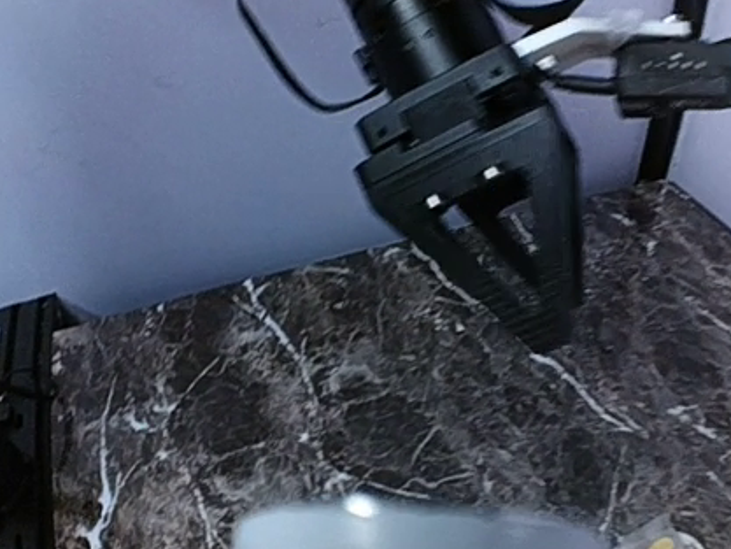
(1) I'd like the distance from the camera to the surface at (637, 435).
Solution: around 15.8 inches
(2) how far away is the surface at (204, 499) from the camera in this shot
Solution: around 14.9 inches
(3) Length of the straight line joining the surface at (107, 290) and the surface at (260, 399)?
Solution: around 8.8 inches
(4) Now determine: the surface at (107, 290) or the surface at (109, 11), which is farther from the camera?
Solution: the surface at (107, 290)
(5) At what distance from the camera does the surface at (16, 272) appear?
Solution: around 20.4 inches
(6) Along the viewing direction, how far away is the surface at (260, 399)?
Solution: around 17.5 inches
